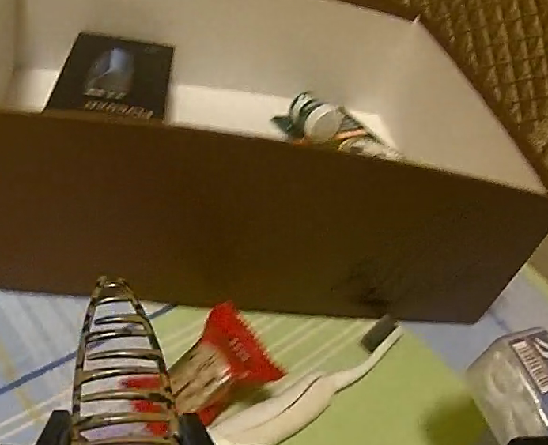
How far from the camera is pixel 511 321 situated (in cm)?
40.6

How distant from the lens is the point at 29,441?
23.9cm

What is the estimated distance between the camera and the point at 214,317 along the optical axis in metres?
0.286

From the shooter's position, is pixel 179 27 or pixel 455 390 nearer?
pixel 455 390

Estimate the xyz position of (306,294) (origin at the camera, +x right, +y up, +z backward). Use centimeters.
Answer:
(1.9, -4.0, -33.5)

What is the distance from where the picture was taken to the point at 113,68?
403 millimetres

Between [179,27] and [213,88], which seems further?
[213,88]

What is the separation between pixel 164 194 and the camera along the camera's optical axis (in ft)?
0.868

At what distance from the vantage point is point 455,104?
0.436 meters

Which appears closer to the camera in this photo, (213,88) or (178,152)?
(178,152)

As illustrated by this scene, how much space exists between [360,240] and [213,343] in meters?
0.095

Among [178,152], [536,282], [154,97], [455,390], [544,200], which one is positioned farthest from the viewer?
[536,282]

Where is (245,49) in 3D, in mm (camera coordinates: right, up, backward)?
(-19, 145, -483)

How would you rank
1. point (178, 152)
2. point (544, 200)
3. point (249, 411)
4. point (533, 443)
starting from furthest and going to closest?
point (544, 200) > point (249, 411) > point (178, 152) > point (533, 443)

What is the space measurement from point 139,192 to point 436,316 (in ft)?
0.707

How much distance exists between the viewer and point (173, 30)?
1.499 ft

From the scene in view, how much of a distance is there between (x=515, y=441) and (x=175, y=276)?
0.187 meters

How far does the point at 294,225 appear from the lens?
29.3 cm

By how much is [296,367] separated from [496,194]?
5.71 inches

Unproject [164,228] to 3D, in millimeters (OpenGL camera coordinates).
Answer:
(-53, -2, -280)

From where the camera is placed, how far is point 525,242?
0.333m

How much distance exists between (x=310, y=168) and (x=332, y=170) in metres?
0.011

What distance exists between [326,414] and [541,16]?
0.699 m
